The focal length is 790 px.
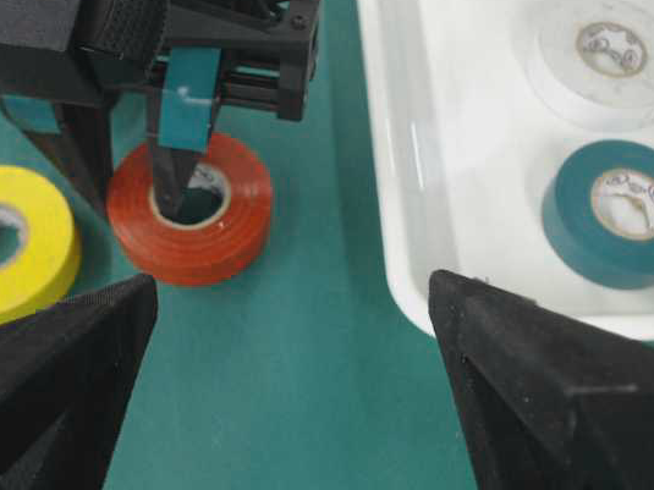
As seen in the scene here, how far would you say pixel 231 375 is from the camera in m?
0.33

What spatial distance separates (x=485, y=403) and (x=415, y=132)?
10.99 inches

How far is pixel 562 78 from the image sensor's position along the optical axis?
0.39 m

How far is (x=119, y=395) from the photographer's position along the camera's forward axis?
0.13 meters

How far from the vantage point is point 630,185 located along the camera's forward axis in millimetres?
372

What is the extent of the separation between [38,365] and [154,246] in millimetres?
226

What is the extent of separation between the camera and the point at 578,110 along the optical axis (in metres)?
0.40

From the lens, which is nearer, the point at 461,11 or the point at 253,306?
the point at 253,306

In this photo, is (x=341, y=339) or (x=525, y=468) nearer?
(x=525, y=468)

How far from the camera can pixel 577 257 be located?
14.06 inches

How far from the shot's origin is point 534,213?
0.38 m

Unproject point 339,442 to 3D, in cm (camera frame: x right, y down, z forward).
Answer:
(0.5, 8.0, 31.9)

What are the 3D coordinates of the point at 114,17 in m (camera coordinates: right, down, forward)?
(-0.057, -0.061, 0.212)

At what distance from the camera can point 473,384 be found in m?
0.13

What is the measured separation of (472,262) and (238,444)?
0.13m

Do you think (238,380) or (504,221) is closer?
(238,380)

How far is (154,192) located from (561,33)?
22.7 centimetres

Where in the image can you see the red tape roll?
(207, 242)
